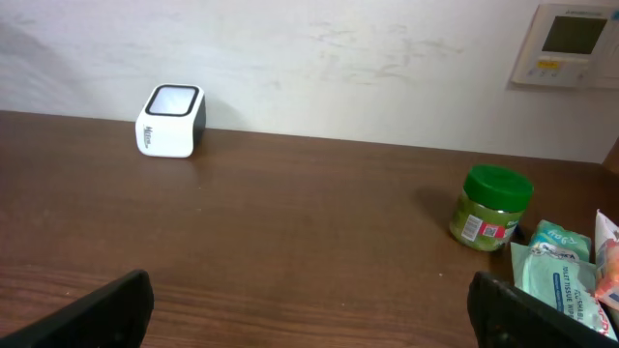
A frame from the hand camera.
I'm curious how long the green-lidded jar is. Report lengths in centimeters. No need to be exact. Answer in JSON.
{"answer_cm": 10}
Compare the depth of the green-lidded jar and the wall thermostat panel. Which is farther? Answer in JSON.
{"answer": "wall thermostat panel"}
